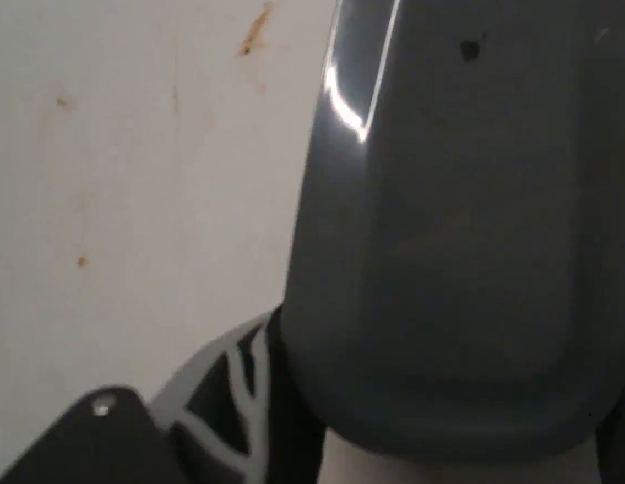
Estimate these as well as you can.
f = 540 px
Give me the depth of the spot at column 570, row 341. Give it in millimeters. 81 mm
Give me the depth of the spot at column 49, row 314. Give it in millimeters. 148 mm
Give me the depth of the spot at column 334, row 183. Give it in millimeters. 94 mm
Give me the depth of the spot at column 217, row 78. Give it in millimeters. 142 mm
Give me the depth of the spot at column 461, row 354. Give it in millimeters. 84 mm
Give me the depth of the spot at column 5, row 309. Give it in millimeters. 152 mm
